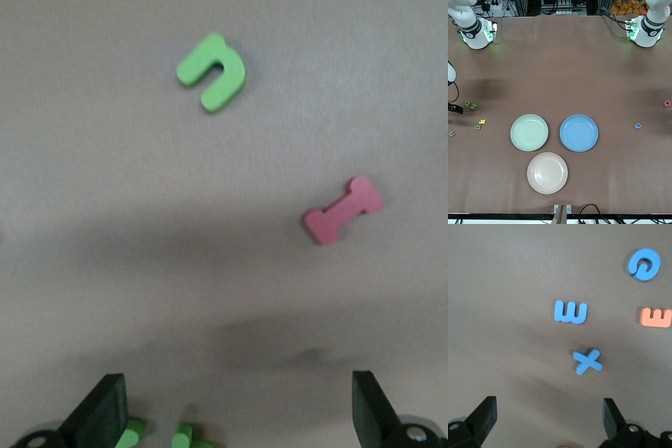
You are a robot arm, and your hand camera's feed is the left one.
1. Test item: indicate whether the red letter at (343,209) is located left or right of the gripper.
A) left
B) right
B) right
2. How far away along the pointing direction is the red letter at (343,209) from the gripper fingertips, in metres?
0.007 m
